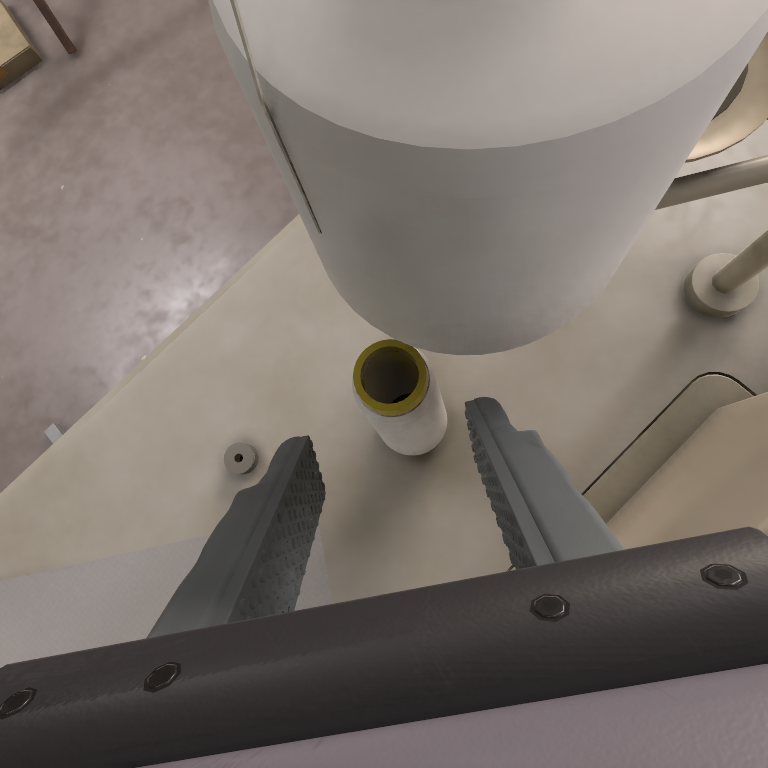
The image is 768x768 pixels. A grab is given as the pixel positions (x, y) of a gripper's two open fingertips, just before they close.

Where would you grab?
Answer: [[235, 490], [250, 428]]

